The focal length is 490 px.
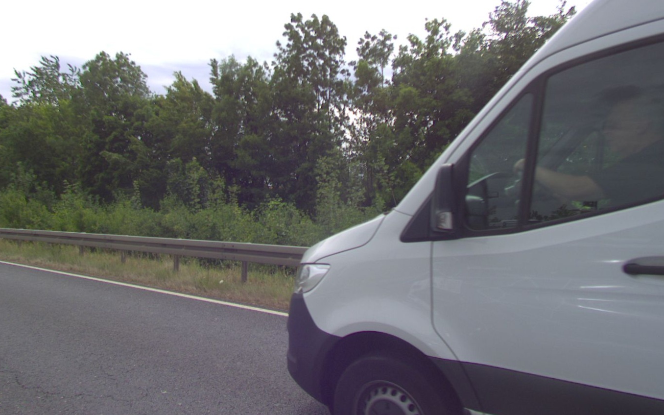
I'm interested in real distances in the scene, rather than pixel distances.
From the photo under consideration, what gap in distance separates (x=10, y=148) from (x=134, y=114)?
8.91 metres

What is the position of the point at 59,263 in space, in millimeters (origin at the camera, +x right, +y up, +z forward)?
(-6589, -1322, 11029)

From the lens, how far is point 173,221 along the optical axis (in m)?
12.6

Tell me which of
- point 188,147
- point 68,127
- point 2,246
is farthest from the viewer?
point 68,127

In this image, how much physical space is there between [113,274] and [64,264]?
92.9 inches

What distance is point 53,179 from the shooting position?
1177 inches

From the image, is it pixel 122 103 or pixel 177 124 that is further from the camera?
pixel 122 103

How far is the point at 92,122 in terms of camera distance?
1009 inches

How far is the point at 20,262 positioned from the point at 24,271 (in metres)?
2.07

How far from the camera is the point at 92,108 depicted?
29.6m

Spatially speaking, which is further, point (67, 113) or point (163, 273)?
point (67, 113)

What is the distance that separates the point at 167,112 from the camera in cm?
2331

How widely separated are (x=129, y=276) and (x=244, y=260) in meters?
2.79

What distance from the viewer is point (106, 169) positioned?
1067 inches

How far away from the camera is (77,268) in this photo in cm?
1036

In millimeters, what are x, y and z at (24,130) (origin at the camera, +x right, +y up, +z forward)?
(-19086, 4623, 27982)

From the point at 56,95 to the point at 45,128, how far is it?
4.25m

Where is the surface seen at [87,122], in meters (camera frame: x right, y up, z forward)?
(-15.07, 5.09, 28.29)

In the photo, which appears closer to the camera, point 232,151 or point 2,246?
point 2,246

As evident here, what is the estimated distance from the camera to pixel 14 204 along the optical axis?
18.6 metres

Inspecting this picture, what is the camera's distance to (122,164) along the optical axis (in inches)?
919

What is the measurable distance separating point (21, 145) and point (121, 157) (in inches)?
338

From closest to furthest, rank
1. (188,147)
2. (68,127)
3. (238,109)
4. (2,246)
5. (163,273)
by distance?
(163,273) → (2,246) → (238,109) → (188,147) → (68,127)
